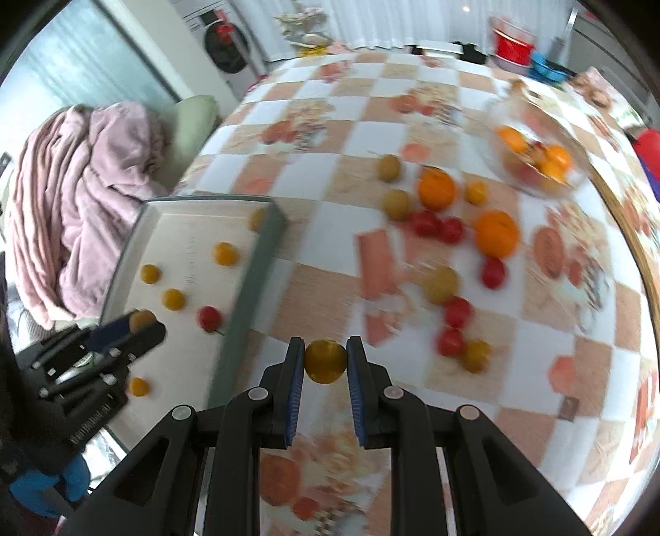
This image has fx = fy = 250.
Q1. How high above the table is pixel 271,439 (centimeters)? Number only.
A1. 11.8

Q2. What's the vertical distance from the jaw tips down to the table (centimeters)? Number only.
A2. 5.6

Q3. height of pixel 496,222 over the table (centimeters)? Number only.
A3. 3.0

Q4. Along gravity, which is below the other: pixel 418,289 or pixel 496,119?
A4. pixel 418,289

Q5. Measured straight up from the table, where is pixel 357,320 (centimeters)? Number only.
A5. 0.0

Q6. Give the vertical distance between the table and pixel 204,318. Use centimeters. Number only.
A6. 2.2

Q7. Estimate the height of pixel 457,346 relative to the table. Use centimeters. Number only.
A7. 1.7

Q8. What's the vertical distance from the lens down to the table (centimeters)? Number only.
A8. 18.5

